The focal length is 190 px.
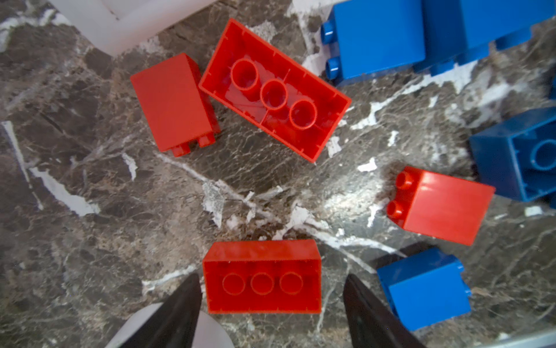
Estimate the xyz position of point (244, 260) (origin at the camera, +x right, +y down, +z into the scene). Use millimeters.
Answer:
(-14, 43, 105)

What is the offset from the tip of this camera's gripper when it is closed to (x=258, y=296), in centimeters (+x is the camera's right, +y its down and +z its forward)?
(-0.6, 1.5, 1.7)

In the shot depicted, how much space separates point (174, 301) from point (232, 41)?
107 mm

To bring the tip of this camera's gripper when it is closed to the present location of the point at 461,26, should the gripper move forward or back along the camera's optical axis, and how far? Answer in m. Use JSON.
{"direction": "back", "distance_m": 0.018}

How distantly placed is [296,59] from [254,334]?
6.79 inches

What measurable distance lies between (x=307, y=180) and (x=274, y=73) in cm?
6.0

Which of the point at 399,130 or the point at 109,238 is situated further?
the point at 109,238

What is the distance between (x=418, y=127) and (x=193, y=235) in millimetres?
150

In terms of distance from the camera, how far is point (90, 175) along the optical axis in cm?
12.6

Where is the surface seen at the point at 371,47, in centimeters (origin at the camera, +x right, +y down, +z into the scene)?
(4.7, -5.5, 9.1)

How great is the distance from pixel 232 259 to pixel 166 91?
89mm

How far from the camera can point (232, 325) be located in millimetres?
140

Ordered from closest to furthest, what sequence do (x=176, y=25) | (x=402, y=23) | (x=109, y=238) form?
(x=402, y=23)
(x=176, y=25)
(x=109, y=238)

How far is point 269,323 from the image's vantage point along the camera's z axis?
138 mm

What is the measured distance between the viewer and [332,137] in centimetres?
11.4

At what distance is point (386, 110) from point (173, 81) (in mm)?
116

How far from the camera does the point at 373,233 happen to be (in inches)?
4.83

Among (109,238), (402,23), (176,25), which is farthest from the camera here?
(109,238)

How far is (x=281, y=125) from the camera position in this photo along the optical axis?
0.367 feet

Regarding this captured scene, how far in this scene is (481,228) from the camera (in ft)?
0.39

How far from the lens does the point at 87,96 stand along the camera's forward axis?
0.12m

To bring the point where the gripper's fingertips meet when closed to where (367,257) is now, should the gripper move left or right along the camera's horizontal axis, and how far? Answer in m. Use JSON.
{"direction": "right", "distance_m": 0.063}

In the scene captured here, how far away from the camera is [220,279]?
11.1cm

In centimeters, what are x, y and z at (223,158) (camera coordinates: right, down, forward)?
(-2.9, -0.9, 12.0)

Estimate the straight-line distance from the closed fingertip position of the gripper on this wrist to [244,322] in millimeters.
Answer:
68

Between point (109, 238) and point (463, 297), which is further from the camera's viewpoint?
point (109, 238)
